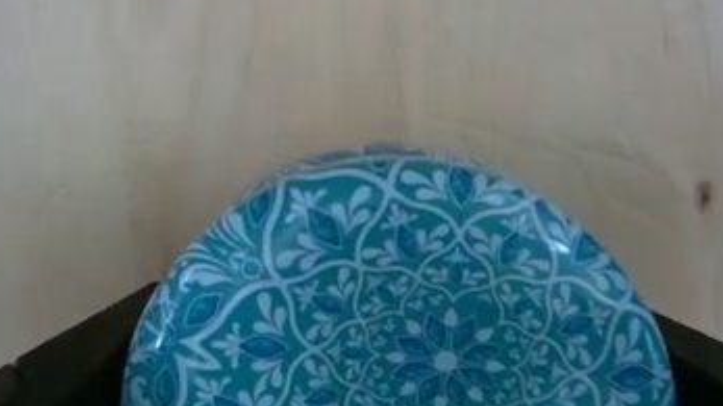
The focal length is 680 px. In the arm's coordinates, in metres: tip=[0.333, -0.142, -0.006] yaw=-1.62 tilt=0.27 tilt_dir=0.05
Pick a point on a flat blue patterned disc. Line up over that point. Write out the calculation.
Flat blue patterned disc: at (399, 359)
Where the gripper would land: (372, 314)
Gap right in the image ≈ 0.001 m
Gap up in the image ≈ 0.005 m (measured parallel to the ground, though from here the point appears below the landing spot)
Image right, in the arm's axes = (cos(yaw), sin(yaw)) = (cos(-1.62), sin(-1.62)) = (-0.049, -0.999)
Image up, in the arm's axes = (-sin(yaw), cos(yaw)) = (0.999, -0.049)
Move = gap right × image right + gap up × image up = 0.001 × (-0.049, -0.999) + 0.005 × (0.999, -0.049) = (0.005, -0.001) m
New position = tip + move = (0.333, -0.142) + (0.005, -0.001) = (0.338, -0.143) m
Distance to move = √(0.005² + (-0.001)²) = 0.005 m
Lined up before moving (within 0.02 m)? 0.005 < 0.02, so yes
